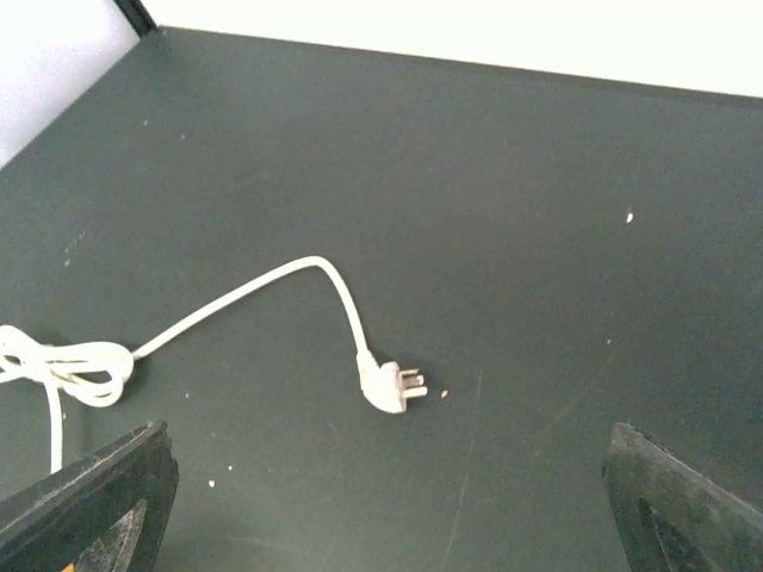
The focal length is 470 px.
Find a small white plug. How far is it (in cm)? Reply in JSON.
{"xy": [388, 386], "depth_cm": 31.9}
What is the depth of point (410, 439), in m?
0.325
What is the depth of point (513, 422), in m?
0.313
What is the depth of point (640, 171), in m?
0.390
